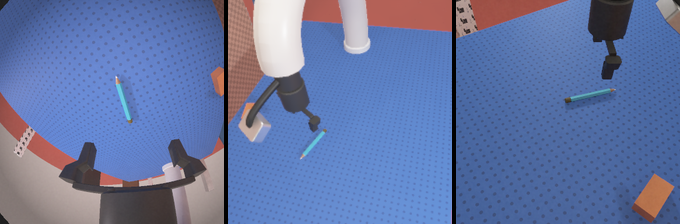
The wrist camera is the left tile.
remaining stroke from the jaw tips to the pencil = 9 cm.
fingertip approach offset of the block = 8 cm.
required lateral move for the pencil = Left.
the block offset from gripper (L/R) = Right by 18 cm.
